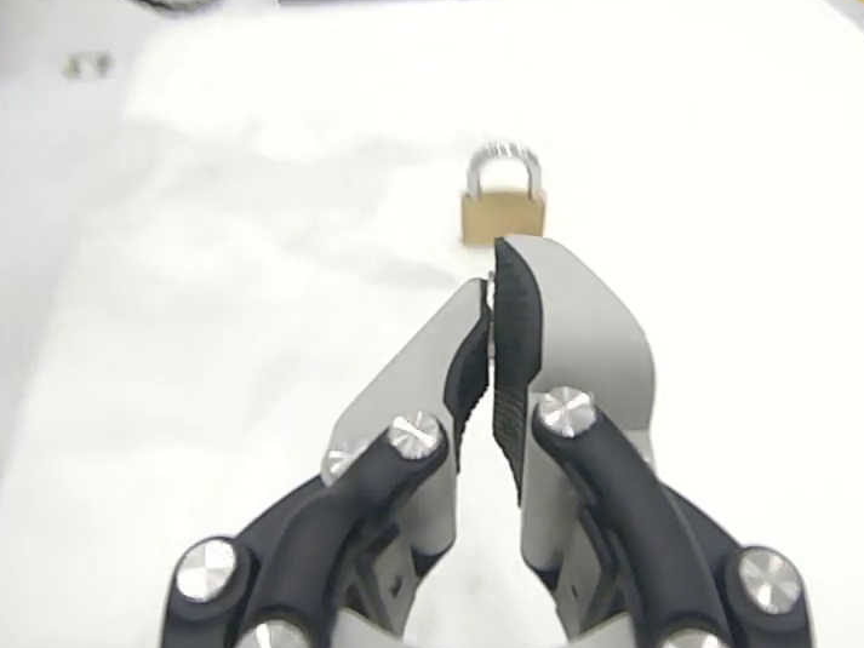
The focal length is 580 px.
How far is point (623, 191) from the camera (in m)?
0.346
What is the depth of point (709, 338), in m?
0.275
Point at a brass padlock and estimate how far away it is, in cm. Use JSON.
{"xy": [490, 212], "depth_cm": 30.4}
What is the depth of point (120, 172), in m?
0.367
